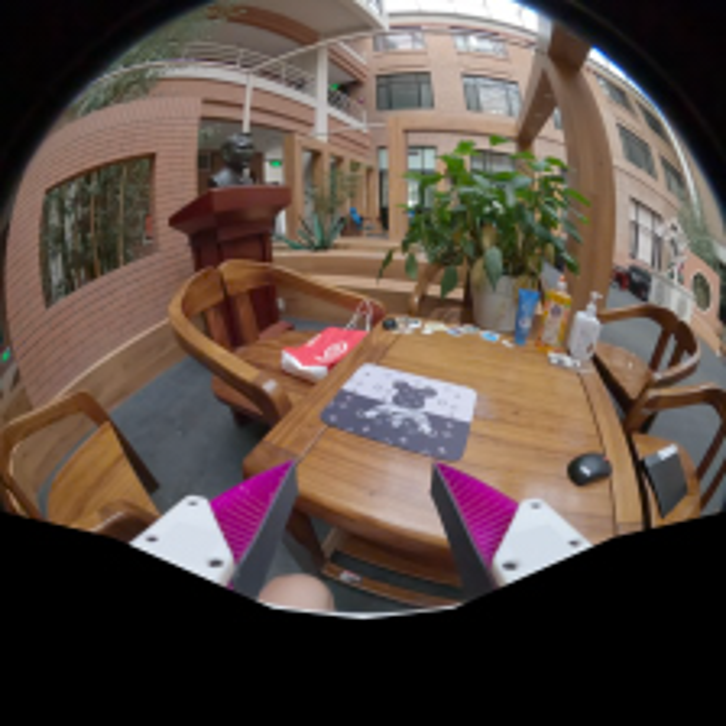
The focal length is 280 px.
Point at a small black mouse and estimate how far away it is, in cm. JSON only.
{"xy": [588, 468], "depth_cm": 31.5}
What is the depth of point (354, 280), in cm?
215.3
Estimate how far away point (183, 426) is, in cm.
124.9
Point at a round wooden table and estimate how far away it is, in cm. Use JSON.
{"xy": [487, 429], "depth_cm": 45.6}
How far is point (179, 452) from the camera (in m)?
1.09
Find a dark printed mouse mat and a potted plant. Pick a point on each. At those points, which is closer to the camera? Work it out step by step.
Dark printed mouse mat: at (403, 409), depth ~ 50.4 cm
Potted plant: at (487, 222), depth ~ 98.0 cm
Compare the depths: 50.4 < 98.0
Answer: dark printed mouse mat
